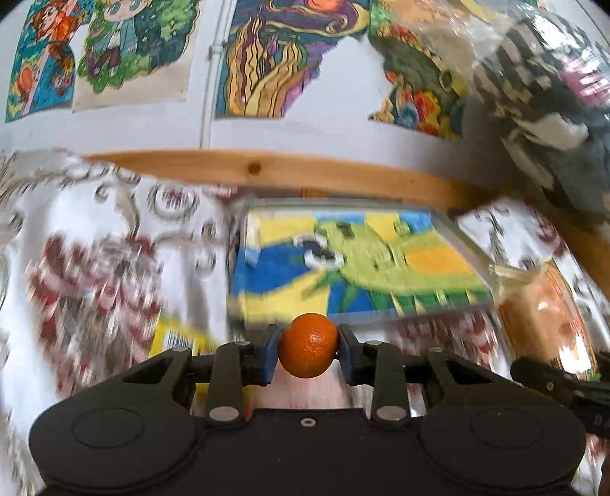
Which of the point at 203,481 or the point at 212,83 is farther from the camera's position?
the point at 212,83

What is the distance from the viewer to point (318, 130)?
19.20 inches

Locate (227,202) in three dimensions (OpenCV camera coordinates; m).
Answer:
(-0.119, -0.089, 0.403)

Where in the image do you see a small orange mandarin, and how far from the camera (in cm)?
(309, 345), 12.6 cm

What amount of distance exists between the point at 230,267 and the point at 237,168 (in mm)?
201

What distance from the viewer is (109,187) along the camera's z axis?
251 millimetres

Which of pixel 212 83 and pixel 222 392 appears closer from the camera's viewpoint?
pixel 222 392

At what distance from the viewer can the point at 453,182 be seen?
50.9 centimetres

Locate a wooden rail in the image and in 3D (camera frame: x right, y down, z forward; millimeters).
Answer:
[266, 171], at (-67, -146, 438)

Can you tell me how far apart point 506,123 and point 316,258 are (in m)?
0.412

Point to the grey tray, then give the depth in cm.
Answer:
(463, 244), 42.4 cm

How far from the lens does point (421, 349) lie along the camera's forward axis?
0.905 feet

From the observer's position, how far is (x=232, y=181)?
0.431 metres

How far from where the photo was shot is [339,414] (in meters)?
0.061

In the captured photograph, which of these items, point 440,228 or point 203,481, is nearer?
point 203,481

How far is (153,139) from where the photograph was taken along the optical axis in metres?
0.429

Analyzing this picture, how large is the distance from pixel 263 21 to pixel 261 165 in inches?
11.29

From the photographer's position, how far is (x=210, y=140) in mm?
456

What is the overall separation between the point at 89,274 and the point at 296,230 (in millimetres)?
305

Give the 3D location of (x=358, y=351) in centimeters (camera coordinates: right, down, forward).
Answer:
(2.0, 3.6, 10.9)
